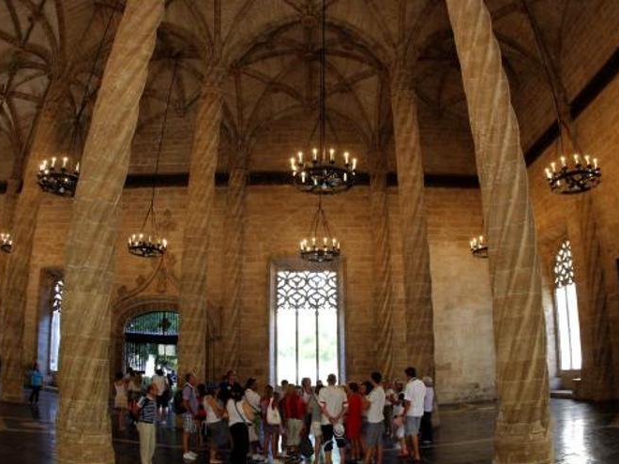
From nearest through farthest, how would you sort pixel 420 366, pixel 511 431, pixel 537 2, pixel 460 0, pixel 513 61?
pixel 511 431 → pixel 460 0 → pixel 420 366 → pixel 537 2 → pixel 513 61

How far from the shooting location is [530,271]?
693 centimetres

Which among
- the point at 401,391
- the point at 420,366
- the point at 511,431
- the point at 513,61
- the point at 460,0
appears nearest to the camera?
the point at 511,431

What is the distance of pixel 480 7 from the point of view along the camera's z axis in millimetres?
7858

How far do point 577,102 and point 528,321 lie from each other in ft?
43.1

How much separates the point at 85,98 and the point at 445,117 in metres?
14.0

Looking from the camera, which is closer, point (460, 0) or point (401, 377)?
point (460, 0)

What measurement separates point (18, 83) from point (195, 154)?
1211 cm

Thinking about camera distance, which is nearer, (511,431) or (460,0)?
(511,431)

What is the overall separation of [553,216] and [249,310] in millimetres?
11338

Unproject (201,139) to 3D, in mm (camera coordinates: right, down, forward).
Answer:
(-2785, -2398, 15475)

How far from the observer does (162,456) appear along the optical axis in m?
10.3

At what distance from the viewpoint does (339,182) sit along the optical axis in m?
15.4

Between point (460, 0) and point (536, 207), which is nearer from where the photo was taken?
point (460, 0)

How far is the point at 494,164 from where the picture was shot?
7.32m

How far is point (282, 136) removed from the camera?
24.3m

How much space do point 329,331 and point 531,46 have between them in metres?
12.4

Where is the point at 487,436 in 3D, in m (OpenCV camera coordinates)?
(3.50, 4.02, 11.50)

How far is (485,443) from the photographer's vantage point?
34.4ft

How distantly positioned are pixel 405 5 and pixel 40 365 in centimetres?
1868

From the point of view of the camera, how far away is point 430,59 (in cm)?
2126

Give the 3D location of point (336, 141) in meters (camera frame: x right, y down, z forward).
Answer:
(1.12, -3.76, 24.47)

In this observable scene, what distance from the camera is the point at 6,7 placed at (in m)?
19.2
